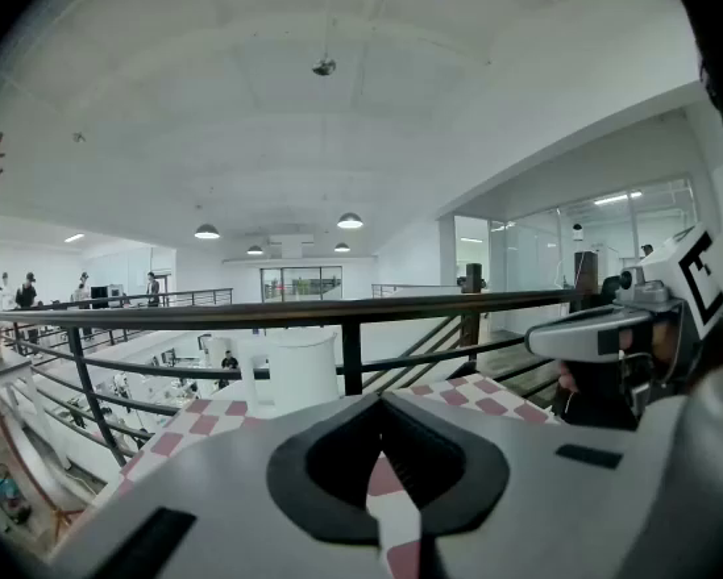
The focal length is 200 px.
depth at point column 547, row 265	269 centimeters
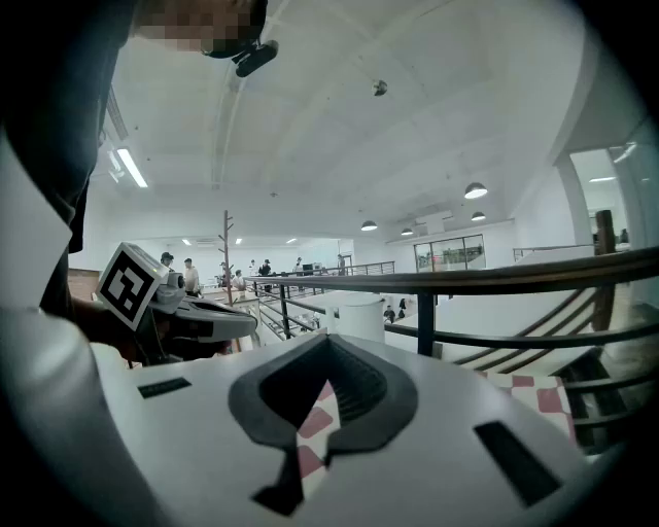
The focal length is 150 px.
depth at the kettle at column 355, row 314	42 centimeters
